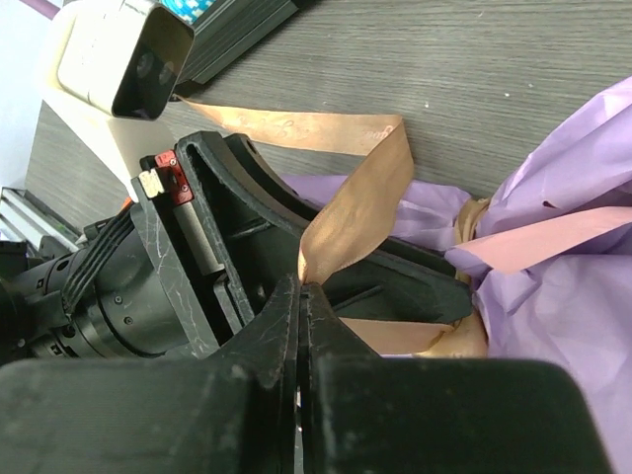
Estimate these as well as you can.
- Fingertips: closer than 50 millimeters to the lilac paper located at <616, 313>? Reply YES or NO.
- NO.
